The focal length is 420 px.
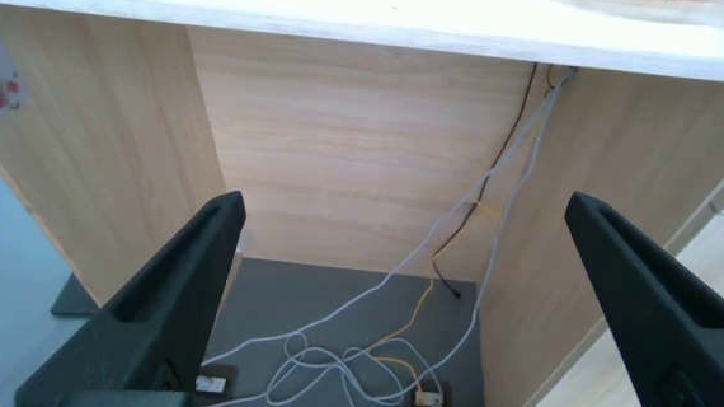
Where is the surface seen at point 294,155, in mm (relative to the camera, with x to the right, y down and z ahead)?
(-171, -117, 1076)

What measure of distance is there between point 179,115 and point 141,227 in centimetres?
24.8

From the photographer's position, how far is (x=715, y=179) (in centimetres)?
42.5

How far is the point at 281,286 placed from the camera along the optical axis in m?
1.300

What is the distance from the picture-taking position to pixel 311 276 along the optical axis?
52.41 inches

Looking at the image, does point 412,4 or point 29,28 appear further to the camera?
point 29,28

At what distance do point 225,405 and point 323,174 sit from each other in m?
0.638

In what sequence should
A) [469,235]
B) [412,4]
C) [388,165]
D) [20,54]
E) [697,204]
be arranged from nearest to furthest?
[412,4], [697,204], [20,54], [388,165], [469,235]

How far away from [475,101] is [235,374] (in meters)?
0.915

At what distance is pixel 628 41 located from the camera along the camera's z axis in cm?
28.9

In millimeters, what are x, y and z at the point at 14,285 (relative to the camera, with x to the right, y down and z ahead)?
(-1050, 249, 1309)

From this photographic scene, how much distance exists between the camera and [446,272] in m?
1.307

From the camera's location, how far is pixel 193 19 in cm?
31.4

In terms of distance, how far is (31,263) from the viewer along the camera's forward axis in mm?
1360

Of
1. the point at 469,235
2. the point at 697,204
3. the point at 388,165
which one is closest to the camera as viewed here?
the point at 697,204

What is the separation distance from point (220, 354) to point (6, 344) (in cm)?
59.7

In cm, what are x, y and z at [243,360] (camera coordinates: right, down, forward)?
(-32.3, 42.9, 114.3)

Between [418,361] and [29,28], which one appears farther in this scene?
[418,361]

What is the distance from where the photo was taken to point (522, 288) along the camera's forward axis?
0.923 m

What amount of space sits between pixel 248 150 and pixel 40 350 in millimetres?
812

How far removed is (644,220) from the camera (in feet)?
1.732

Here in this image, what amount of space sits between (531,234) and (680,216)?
44.7 centimetres

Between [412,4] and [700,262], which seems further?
[700,262]
